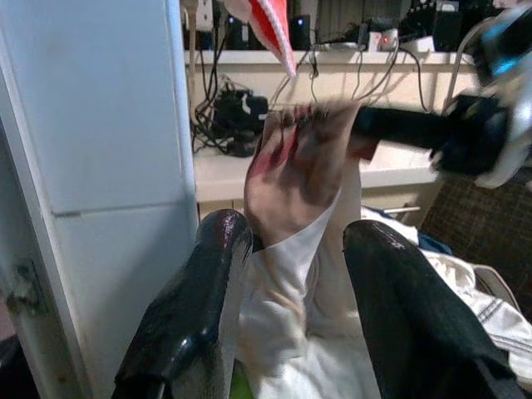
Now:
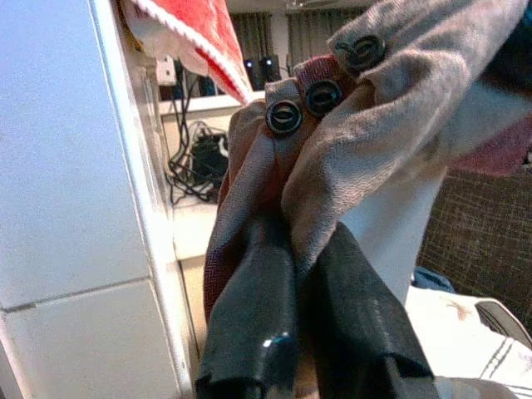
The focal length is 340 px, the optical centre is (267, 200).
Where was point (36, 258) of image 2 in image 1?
[84, 171]
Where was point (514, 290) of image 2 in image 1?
[511, 265]
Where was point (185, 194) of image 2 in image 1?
[205, 145]
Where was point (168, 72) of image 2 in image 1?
[205, 17]
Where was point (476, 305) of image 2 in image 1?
[474, 270]
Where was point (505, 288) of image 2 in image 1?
[503, 258]
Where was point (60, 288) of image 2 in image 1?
[102, 201]
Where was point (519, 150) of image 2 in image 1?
moved
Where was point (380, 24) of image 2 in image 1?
moved
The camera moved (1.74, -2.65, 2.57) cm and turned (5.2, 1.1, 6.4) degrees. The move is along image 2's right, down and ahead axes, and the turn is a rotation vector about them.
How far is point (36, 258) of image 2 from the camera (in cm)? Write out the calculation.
Same point in image 1: (84, 171)
Lens distortion: small
With the camera's turn undone = (84, 171) rotated by (-5.2, -1.1, -6.4) degrees = (75, 223)
Shift in x = 75 − 36 = 39 px
Pixels from centre = 75 − 267 = -192 px
Depth = (focal length × move right − pixels from centre × move ahead) ÷ shift = (340 × 1.74 − (-192) × 2.57) ÷ 39 = (591.6 − (-493.44)) ÷ 39 = 1085.04 ÷ 39 = 27.8 cm
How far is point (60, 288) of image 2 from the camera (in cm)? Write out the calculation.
Same point in image 1: (102, 201)
Lens distortion: small
With the camera's turn undone = (102, 201) rotated by (-5.2, -1.1, -6.4) degrees = (96, 251)
Shift in y = 251 − 288 = -37 px
Pixels from centre = 251 − 200 = 51 px
Depth = (focal length × move down − pixels from centre × move ahead) ÷ shift = (340 × (-2.65) − 51 × 2.57) ÷ (-37) = (-901 − 131.07) ÷ (-37) = -1032.07 ÷ (-37) = 27.9 cm
